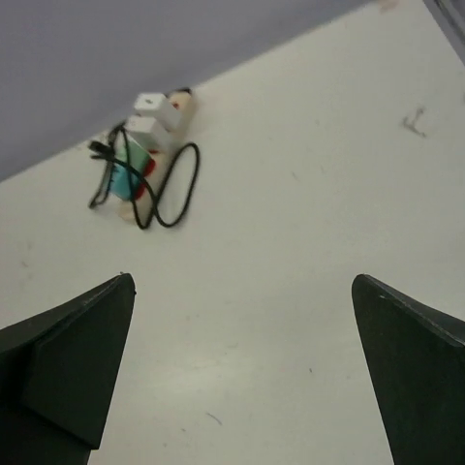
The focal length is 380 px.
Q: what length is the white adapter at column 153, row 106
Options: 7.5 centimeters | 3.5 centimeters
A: 7.5 centimeters
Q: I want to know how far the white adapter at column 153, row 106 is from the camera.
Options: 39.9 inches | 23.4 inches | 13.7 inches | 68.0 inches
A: 23.4 inches
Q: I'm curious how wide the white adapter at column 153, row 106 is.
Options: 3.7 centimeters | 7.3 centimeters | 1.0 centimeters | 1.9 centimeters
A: 3.7 centimeters
